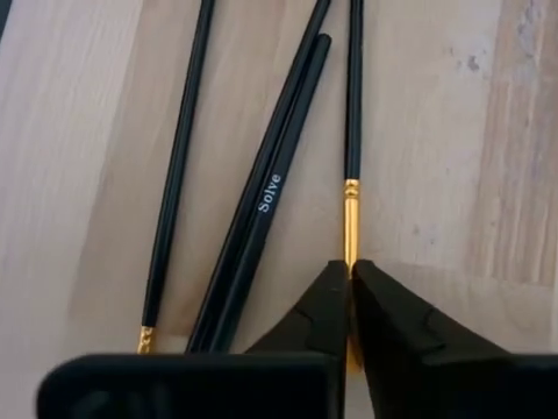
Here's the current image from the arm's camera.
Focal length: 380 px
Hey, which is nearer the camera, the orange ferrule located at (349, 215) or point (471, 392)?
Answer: point (471, 392)
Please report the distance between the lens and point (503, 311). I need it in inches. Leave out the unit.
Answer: 3.6
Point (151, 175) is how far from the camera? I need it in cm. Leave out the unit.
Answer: 10.3
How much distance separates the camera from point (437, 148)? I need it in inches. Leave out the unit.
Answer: 3.8
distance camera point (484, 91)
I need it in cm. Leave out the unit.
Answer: 9.8
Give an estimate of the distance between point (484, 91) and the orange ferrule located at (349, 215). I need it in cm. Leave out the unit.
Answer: 5.0
